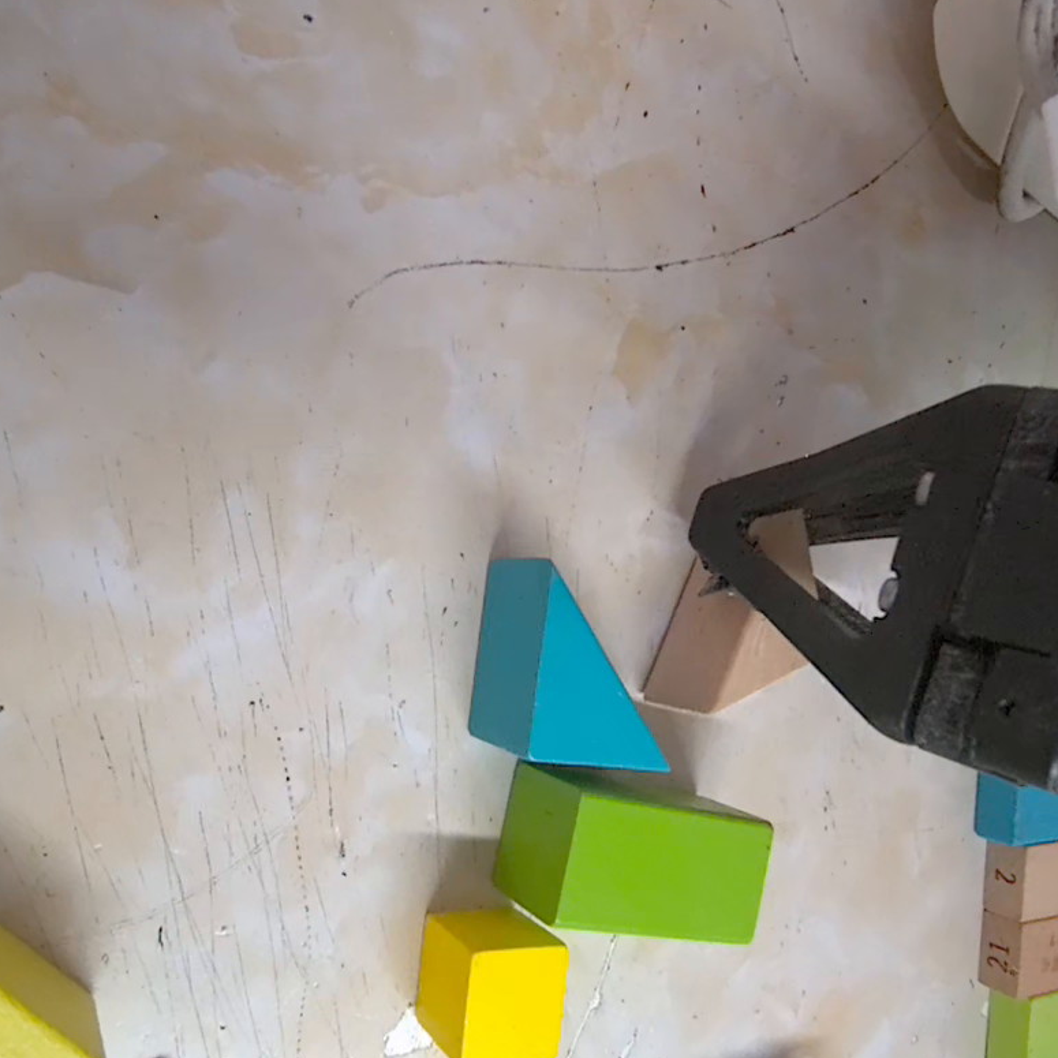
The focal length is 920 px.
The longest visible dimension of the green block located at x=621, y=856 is 6.5 cm.
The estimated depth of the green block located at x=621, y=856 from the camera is 20.6 cm.
